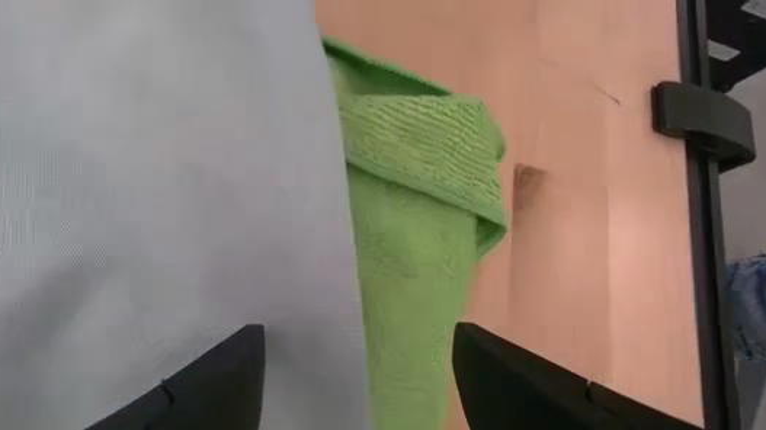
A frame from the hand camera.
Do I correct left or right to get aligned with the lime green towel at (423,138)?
Right!
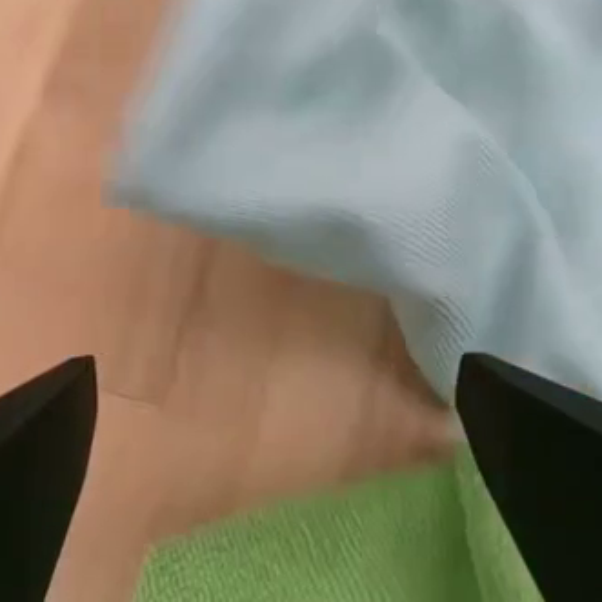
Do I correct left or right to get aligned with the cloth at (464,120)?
Right!
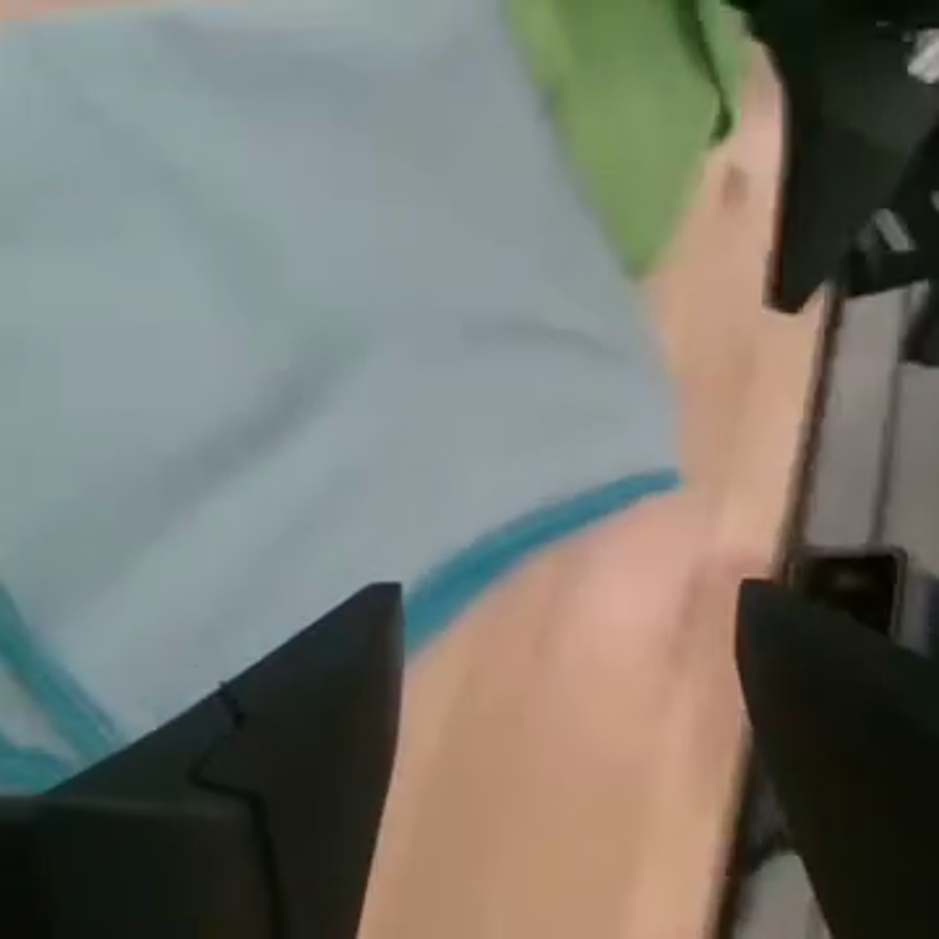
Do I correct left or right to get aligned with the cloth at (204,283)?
Left!
